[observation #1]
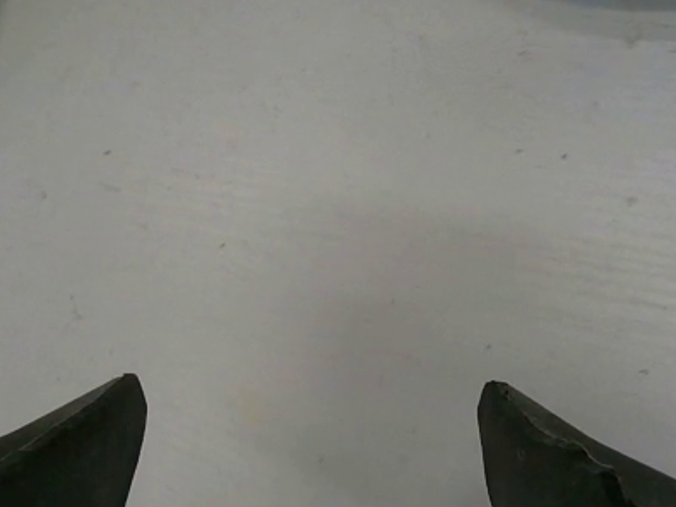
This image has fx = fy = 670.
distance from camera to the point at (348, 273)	22.8cm
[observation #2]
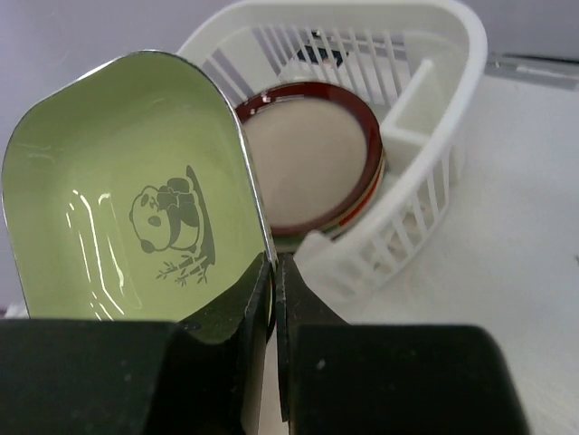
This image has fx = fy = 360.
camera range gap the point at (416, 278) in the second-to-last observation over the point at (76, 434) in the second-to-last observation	10.8cm
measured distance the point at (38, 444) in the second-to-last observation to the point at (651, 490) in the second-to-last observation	8.8cm
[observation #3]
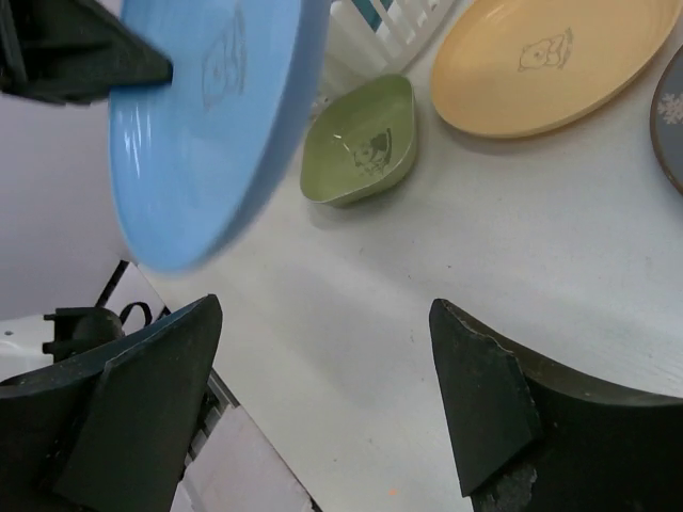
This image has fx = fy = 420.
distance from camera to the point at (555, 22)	37.2cm
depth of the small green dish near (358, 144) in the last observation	47.9cm
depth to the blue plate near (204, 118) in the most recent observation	20.8cm
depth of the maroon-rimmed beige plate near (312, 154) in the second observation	38.2cm
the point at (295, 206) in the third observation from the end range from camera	24.1cm
